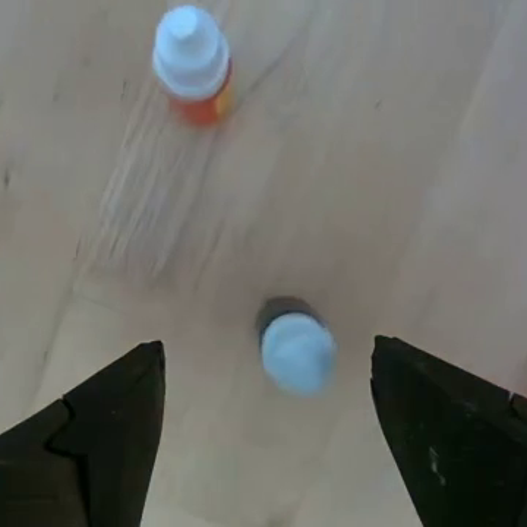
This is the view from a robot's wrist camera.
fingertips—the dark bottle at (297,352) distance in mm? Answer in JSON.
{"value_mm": 8}
